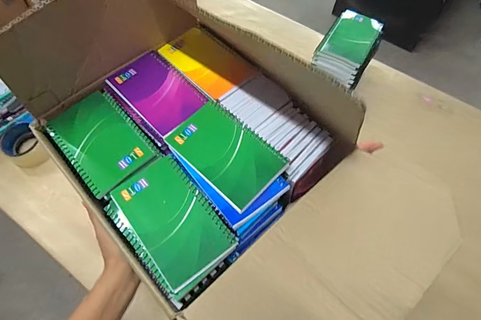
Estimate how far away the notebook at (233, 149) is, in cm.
39.0
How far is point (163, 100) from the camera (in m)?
0.441
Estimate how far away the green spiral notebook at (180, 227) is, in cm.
35.9
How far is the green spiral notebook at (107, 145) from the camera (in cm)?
40.0
